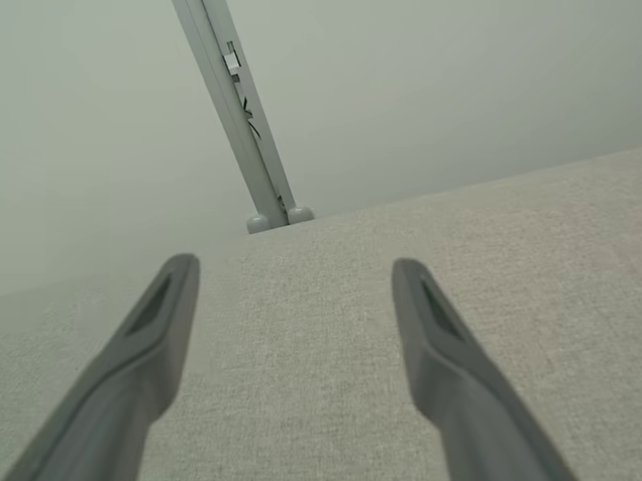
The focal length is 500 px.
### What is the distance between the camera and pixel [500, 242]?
Pixel [500, 242] sits about 0.338 meters away.

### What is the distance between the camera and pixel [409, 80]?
Pixel [409, 80] sits about 0.656 meters away.

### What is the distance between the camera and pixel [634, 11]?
Pixel [634, 11] sits about 0.591 meters away.

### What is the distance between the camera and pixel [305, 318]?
Pixel [305, 318] sits about 0.321 meters away.

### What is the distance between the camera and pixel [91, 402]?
Pixel [91, 402] sits about 0.069 meters away.

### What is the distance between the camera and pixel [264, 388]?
Pixel [264, 388] sits about 0.277 meters away.

